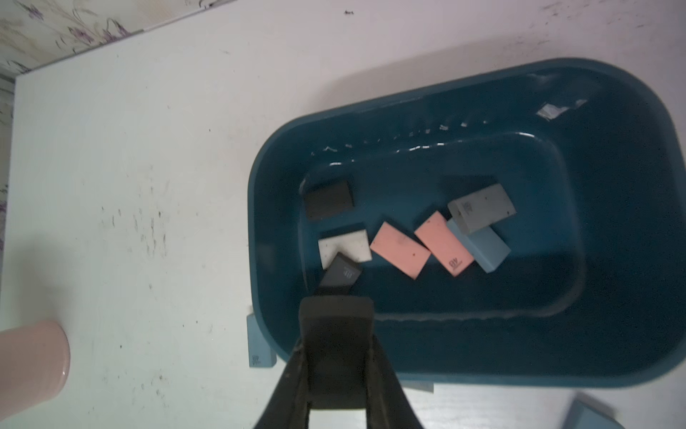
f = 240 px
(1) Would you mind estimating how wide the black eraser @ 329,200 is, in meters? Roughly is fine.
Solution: 0.03 meters.
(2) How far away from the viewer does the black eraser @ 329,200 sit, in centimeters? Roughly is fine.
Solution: 22 centimeters.
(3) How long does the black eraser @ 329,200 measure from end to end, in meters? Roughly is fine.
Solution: 0.04 meters.
